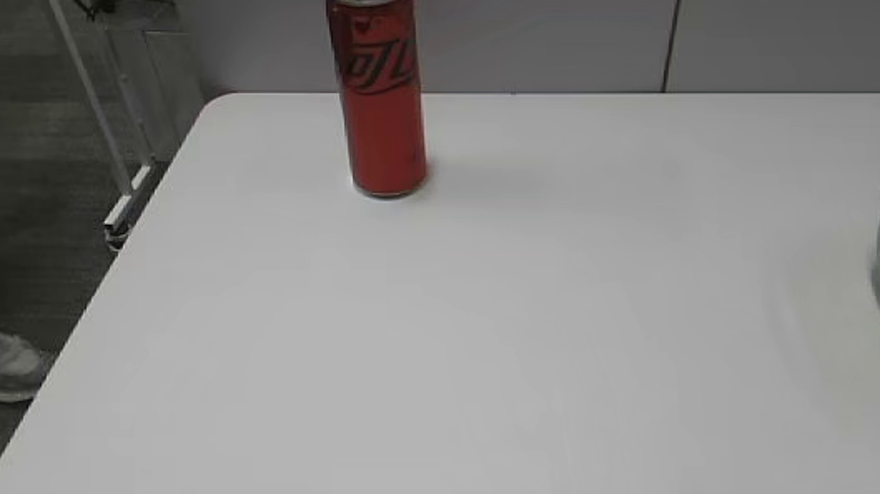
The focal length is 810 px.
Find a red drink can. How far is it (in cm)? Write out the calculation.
Position in the image: (376, 85)
Opposite edges: (340, 89), (420, 83)
Size in the image = sqrt((420 - 340)**2 + (89 - 83)**2) = 80 px
Physical size ~ 5.2 cm
Depth = focal length * physical size / size in the image = 810 * 5.2 / 80 = 52.6 cm
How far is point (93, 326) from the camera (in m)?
0.49
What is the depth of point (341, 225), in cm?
55.1
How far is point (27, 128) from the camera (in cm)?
191.6
